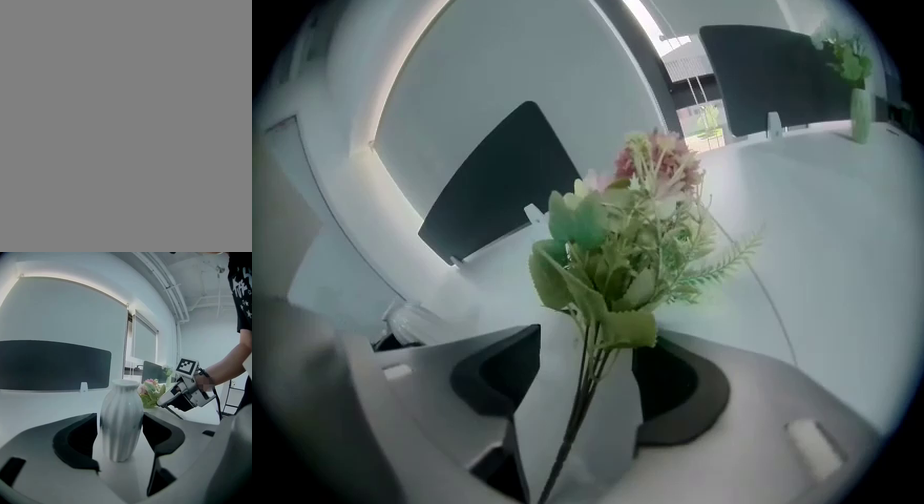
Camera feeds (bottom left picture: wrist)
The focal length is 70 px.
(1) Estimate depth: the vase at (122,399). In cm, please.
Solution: 7.4cm
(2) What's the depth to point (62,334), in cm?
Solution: 34.7cm
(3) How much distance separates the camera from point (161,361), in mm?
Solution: 1264mm
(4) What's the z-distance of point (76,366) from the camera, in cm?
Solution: 31.9cm
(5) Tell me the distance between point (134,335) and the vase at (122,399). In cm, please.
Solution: 95.2cm
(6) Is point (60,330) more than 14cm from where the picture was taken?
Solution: yes
